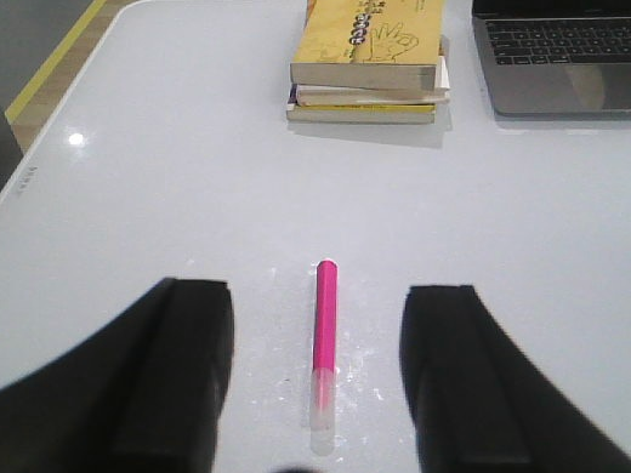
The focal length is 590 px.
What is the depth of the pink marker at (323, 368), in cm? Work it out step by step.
True size ≈ 12.6 cm
Endpoints: (322, 430), (326, 260)
Size in pixels = √((326 - 322)² + (430 - 260)²) = 170 px
Depth = focal length × true size / size in pixels = 590 × 12.6 / 170 = 43.7 cm
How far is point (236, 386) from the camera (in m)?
0.406
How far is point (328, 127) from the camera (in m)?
0.616
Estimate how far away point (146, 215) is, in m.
0.534
